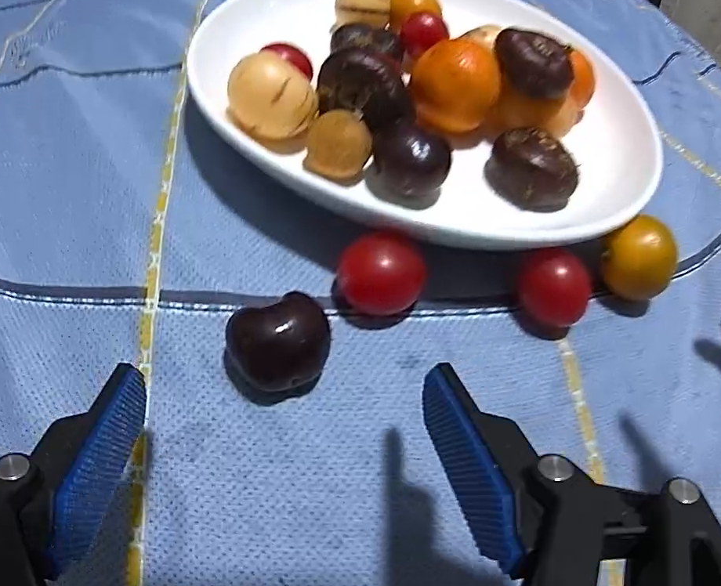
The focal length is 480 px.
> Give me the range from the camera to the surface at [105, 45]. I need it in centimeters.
26.5 cm.
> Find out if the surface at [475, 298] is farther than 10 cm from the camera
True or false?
True.
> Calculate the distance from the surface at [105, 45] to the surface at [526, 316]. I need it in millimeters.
308 mm.
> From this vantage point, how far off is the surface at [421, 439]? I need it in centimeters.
15.3 cm.
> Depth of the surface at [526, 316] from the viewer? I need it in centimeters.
18.4 cm.
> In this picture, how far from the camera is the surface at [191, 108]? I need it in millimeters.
230 mm.
